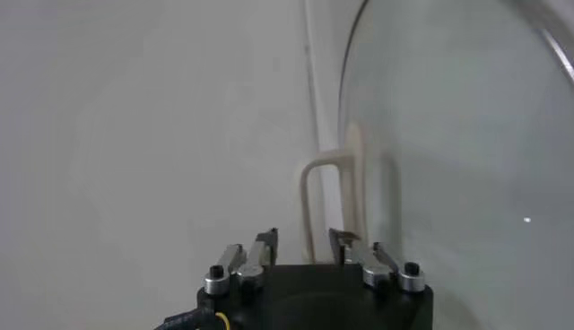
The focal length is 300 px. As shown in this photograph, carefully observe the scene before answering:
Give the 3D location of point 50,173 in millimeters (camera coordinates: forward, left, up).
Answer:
(517, 424, -10)

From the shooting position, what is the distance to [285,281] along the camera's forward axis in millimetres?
157

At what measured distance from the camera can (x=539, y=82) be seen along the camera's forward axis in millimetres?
94

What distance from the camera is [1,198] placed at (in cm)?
52.0

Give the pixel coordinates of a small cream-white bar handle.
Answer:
[305, 199]

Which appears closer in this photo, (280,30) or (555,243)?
(555,243)

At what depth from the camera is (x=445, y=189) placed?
0.155 m

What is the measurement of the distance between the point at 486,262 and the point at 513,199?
3.6cm

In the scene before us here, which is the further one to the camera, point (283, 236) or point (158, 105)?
point (283, 236)

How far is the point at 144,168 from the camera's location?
1.735 ft

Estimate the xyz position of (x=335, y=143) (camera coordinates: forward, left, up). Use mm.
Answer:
(392, -61, 32)

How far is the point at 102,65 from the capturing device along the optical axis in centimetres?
48.4

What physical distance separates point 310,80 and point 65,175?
18.34 inches

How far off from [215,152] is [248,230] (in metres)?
0.163

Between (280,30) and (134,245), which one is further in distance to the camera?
(134,245)

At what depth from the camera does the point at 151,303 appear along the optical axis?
59.1cm

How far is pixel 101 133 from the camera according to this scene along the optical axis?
0.509 meters

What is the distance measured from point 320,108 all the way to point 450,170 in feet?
1.098
